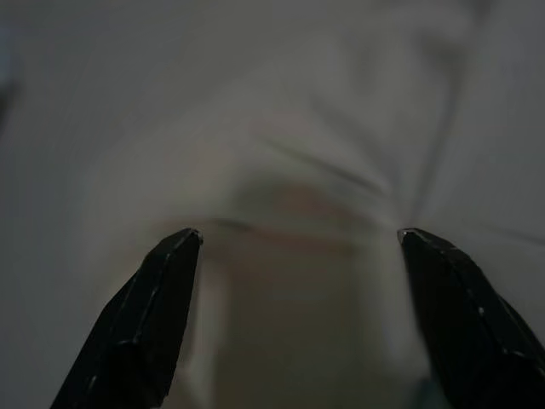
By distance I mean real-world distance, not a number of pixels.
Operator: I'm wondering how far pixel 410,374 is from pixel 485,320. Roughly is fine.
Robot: 4cm.
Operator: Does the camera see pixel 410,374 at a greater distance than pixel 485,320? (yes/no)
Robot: Yes.
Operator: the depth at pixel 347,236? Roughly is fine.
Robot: 11cm.
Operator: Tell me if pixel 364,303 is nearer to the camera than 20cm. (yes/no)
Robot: Yes.
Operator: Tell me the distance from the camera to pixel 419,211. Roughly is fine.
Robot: 11cm.
